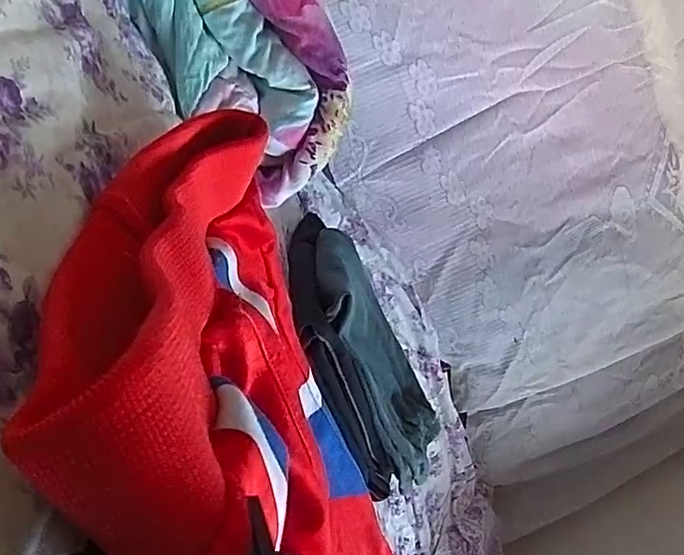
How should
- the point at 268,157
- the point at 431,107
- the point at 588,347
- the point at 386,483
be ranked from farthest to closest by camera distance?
1. the point at 588,347
2. the point at 431,107
3. the point at 386,483
4. the point at 268,157

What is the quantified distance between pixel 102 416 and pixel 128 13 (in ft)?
0.999

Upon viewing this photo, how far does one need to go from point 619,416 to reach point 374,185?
0.689 meters

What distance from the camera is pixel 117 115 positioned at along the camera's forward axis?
22.8 centimetres

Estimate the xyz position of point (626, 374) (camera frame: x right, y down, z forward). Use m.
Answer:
(0.560, 0.155, 1.002)

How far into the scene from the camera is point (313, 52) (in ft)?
1.150

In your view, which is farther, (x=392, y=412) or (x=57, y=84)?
(x=392, y=412)

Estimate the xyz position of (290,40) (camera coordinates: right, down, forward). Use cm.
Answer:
(-2.5, -15.3, 34.9)

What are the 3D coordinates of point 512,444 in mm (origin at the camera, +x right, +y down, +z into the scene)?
(337, 297, 1034)

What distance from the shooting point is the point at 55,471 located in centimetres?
7.7

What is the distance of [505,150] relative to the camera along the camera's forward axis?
32.15 inches

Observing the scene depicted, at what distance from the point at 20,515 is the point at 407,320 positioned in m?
0.764

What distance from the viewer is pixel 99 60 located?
22.8cm

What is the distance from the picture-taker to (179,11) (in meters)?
0.317

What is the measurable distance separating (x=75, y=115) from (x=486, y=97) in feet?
2.288

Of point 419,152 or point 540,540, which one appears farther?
point 540,540

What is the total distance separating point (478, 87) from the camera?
77.3cm

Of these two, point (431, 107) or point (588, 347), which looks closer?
point (431, 107)

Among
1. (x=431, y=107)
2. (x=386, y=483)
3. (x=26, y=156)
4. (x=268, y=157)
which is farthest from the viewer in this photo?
(x=431, y=107)

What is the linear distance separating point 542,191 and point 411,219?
21.6 cm

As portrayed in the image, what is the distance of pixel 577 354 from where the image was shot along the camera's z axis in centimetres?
94.8

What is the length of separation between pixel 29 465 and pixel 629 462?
4.460ft

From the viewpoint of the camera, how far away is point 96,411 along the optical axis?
80 mm
